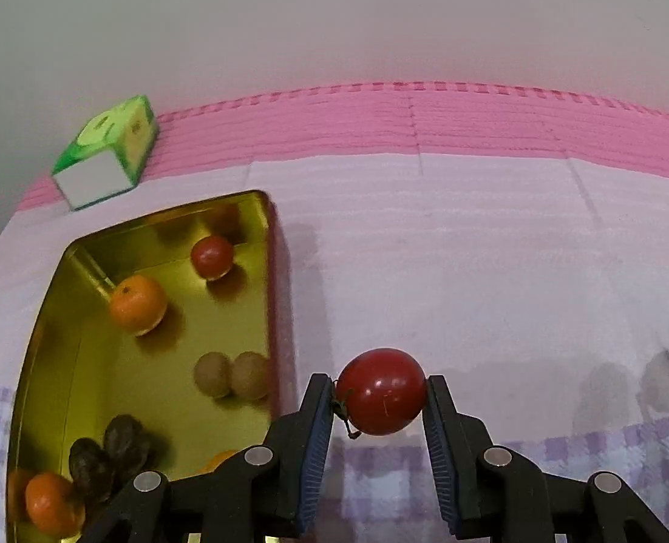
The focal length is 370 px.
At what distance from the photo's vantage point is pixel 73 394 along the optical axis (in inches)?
8.14

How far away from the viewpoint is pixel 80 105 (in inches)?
17.70

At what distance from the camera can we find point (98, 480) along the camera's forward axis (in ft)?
0.487

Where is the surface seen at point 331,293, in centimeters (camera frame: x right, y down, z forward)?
(-0.2, 1.4, 23.4)

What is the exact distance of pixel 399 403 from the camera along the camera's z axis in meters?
0.110

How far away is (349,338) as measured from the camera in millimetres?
211

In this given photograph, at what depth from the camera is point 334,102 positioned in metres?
0.402

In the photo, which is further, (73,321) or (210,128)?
(210,128)

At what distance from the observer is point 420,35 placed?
357mm

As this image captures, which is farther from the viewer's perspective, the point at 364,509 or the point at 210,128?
the point at 210,128

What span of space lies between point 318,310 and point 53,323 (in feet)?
0.630

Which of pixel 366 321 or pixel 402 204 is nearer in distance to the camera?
pixel 366 321

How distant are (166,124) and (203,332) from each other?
1.170ft

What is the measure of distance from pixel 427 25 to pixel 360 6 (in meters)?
0.077

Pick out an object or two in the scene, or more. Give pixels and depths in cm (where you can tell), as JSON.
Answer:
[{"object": "gold tin", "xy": [40, 362]}, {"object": "red tomato", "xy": [383, 392], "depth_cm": 11.0}]

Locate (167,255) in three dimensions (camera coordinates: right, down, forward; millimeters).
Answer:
(-128, -13, 266)

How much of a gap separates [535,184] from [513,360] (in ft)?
0.552

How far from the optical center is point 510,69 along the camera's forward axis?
359 mm
